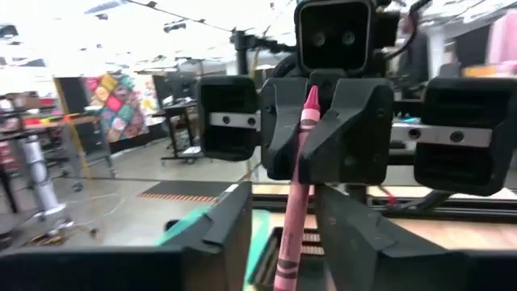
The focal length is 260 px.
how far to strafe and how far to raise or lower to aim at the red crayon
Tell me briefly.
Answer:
Translate 0.0 inches right and 1.4 inches down.
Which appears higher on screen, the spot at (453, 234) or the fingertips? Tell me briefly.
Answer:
In the shot, the fingertips appear higher than the spot at (453, 234).
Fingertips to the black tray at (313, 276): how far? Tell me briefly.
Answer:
About 15.5 inches.
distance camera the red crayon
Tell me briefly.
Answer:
4.4 inches.
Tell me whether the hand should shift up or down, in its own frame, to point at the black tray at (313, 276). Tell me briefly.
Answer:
You'd move down.
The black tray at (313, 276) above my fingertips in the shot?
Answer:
No.
